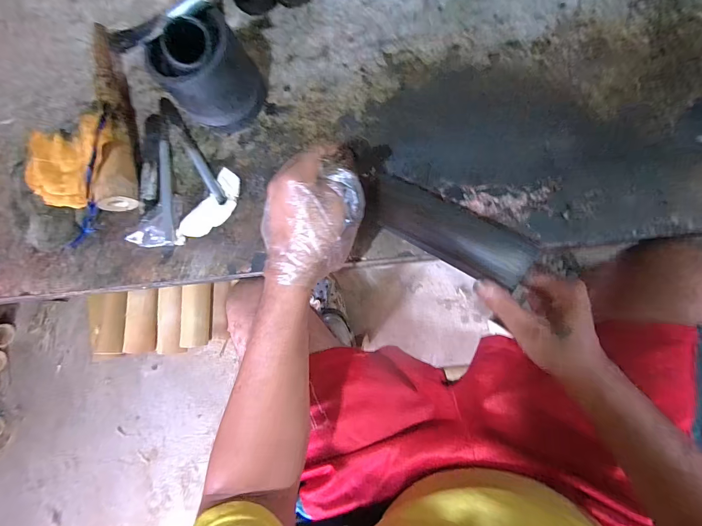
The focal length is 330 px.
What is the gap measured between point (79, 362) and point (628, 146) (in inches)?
54.85

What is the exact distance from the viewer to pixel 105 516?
3.214 ft

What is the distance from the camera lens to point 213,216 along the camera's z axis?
1.450 ft

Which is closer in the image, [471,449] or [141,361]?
[471,449]

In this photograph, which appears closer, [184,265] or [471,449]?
[471,449]

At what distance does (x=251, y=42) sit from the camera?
47.0 cm

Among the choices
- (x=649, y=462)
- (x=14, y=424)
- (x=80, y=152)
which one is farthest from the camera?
(x=14, y=424)

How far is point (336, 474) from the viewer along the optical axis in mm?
391

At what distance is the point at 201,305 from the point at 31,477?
77.1 centimetres

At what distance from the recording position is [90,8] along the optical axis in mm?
531

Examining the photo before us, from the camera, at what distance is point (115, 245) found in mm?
464

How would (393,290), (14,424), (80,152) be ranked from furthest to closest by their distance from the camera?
(14,424), (393,290), (80,152)

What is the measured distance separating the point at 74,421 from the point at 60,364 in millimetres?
188

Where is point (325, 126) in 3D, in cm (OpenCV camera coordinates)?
(-3.3, -17.9, 43.9)

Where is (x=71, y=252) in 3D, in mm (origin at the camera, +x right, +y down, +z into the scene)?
(-395, -15, 473)

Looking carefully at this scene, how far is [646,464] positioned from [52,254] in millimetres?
724

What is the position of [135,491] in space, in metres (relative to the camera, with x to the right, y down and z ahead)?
(-0.632, 0.670, 0.980)

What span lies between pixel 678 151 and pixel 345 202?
1.227ft

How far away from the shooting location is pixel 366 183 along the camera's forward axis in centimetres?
41.7

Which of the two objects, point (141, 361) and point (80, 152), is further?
point (141, 361)

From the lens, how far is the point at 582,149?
385mm

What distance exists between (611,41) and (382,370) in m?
0.50

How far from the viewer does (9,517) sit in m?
1.02
